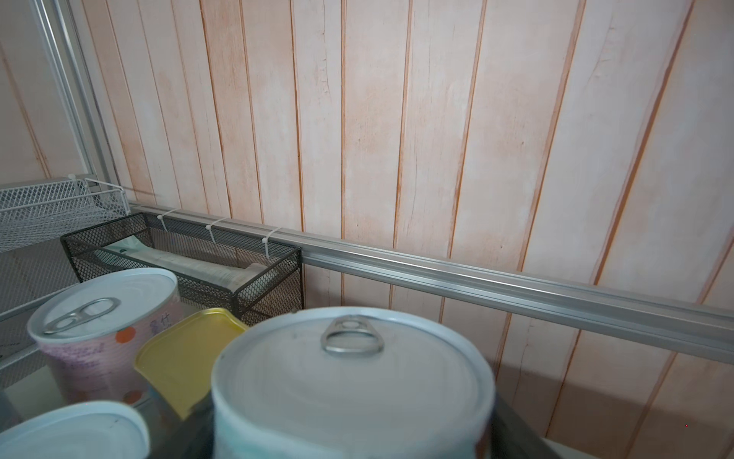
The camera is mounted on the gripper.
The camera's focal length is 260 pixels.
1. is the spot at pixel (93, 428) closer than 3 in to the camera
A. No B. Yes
A.
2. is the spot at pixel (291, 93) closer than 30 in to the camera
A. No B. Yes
B.
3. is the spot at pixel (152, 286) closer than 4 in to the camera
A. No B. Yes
A.
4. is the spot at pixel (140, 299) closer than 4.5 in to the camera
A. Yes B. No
B.
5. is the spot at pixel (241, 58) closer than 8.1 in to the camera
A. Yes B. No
B.
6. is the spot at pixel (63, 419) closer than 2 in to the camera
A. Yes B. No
B.
